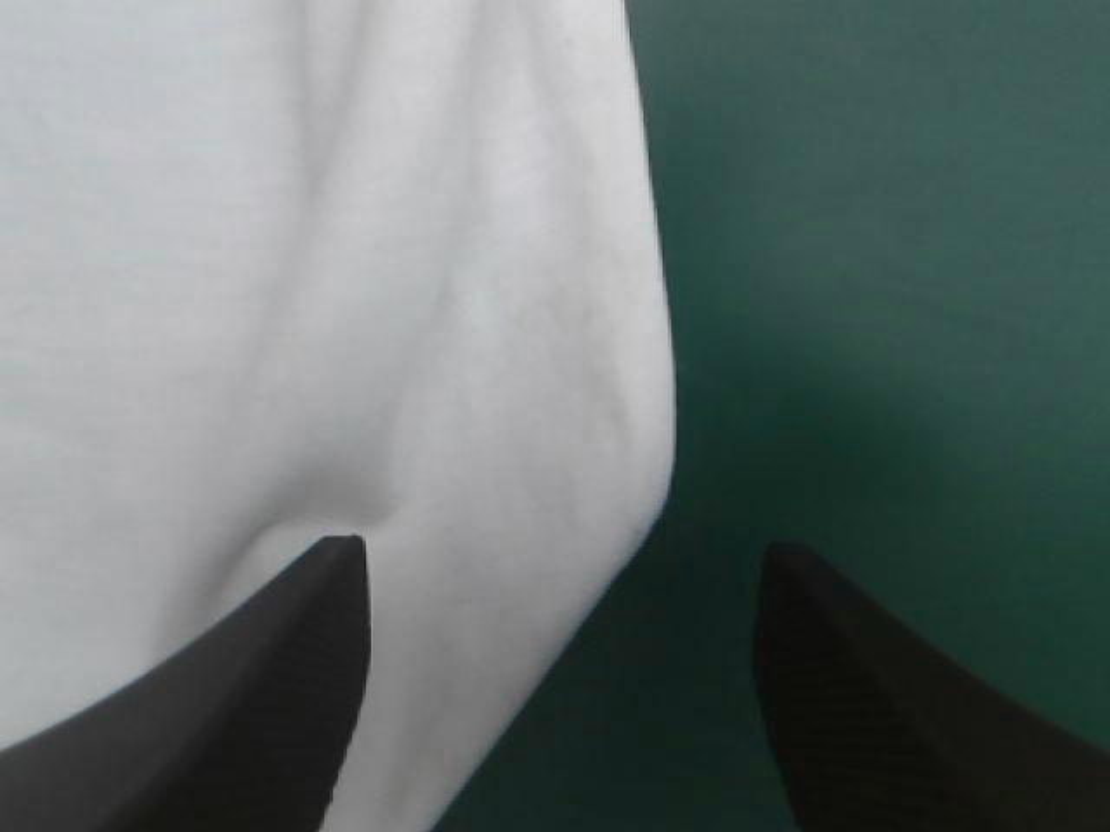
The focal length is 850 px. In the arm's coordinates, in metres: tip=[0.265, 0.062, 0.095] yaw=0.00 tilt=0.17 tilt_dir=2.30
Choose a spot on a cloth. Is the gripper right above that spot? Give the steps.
Cloth: at (333, 276)
Going straight down, the gripper lands at: (574, 542)
Gap right in the picture ≈ -0.039 m
Gap up in the picture ≈ 0.043 m
Picture right, in the arm's axes = (cos(yaw), sin(yaw)) = (cos(0.00), sin(0.00)) = (1.000, 0.000)
Picture up, in the arm's axes = (-sin(yaw), cos(yaw)) = (0.000, 1.000)
Move = gap right × picture right + gap up × picture up = -0.039 × (1.000, 0.000) + 0.043 × (0.000, 1.000) = (-0.039, 0.043) m
New position = tip + move = (0.265, 0.062) + (-0.039, 0.043) = (0.226, 0.105) m
Distance to move = √((-0.039)² + 0.043²) = 0.058 m
Lined up (within 0.02 m)? 0.058 ≥ 0.02, so no
